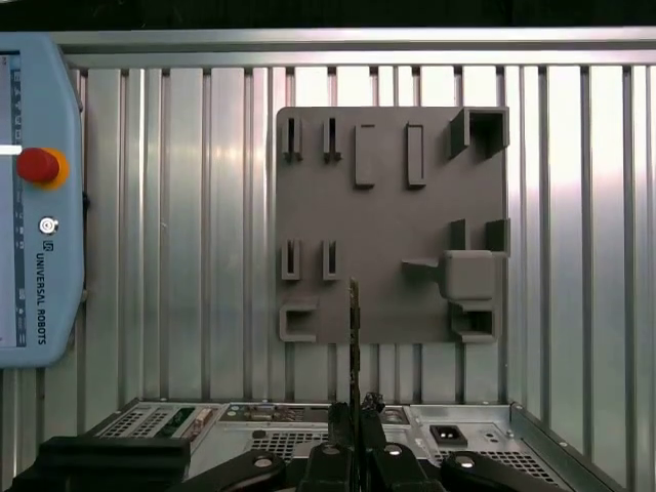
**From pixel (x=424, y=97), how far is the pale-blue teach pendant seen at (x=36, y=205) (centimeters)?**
36.0 cm

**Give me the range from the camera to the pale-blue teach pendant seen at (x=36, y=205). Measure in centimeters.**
34.8 cm

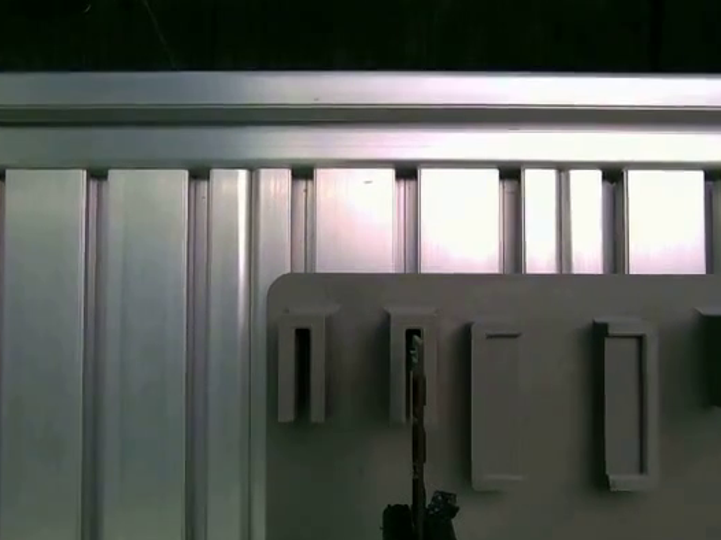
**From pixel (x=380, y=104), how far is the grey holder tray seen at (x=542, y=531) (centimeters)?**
16.8 cm

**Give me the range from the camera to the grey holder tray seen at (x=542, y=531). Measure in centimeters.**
19.2 cm

